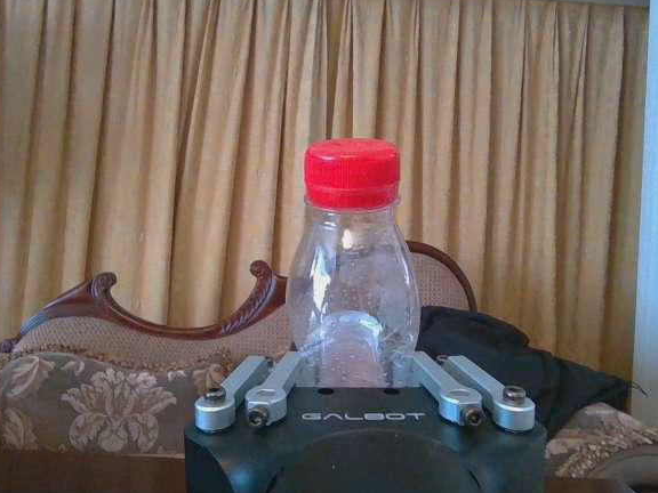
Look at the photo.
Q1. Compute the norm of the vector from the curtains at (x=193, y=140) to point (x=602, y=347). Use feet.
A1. 7.4

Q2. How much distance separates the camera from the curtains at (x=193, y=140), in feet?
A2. 7.1

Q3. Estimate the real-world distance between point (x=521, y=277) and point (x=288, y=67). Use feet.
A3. 5.1

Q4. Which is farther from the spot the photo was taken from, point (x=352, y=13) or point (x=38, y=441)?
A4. point (x=352, y=13)

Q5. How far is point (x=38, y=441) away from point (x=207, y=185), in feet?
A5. 4.2

